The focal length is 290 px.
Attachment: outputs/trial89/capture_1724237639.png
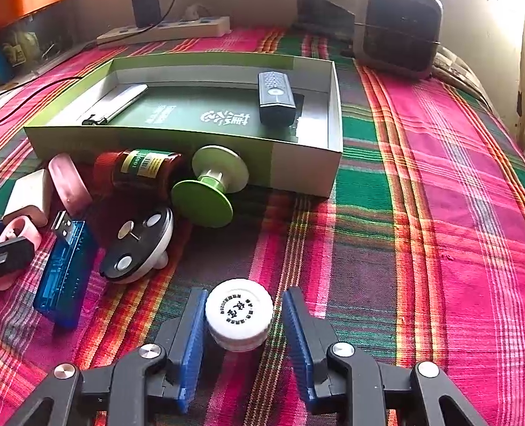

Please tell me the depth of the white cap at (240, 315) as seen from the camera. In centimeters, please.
10.4 centimetres from the camera.
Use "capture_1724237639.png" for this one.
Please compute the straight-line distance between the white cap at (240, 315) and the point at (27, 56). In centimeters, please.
Somewhere around 68.8 centimetres.
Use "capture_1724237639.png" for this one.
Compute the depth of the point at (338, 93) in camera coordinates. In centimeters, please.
19.2 centimetres or so.
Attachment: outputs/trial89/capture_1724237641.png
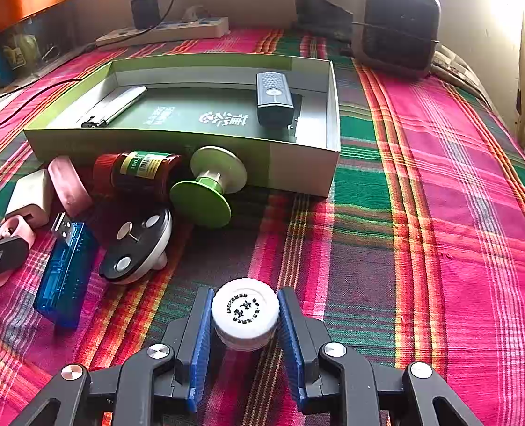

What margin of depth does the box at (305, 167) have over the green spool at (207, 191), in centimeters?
The box at (305, 167) is 2.5 centimetres farther back.
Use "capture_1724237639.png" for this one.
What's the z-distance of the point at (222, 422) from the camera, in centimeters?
9.0 centimetres.
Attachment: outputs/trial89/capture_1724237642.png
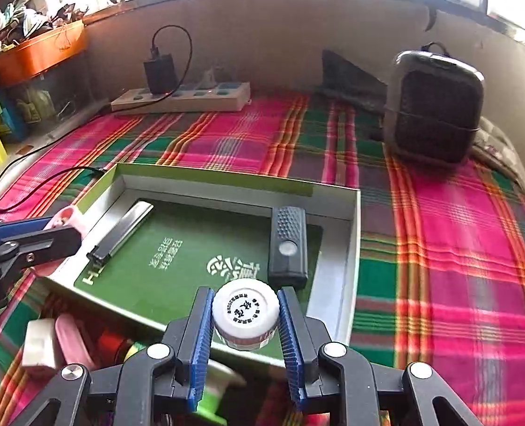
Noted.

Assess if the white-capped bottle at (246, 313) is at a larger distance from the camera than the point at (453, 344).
no
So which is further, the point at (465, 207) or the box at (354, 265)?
The farther one is the point at (465, 207).
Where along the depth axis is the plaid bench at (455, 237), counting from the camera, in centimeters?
The plaid bench at (455, 237) sits about 22.8 centimetres away.
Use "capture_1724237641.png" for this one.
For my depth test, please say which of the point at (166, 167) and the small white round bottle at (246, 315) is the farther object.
It would be the point at (166, 167).
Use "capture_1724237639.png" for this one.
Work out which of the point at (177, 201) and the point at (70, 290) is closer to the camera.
Looks like the point at (70, 290).
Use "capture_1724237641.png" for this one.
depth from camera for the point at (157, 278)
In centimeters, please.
Depth: 13.3 centimetres.
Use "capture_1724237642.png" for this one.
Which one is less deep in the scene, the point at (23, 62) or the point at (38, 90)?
It looks like the point at (23, 62) is nearer.
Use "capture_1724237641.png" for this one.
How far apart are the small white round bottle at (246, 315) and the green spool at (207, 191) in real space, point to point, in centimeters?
The distance is about 5.9 centimetres.
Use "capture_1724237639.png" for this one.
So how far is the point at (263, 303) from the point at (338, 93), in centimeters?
Somewhere around 15.7 centimetres.
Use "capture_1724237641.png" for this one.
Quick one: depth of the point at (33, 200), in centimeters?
I'd say 14.0 centimetres.
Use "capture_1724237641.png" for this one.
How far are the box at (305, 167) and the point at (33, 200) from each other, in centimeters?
Around 17.0 centimetres, point to point.
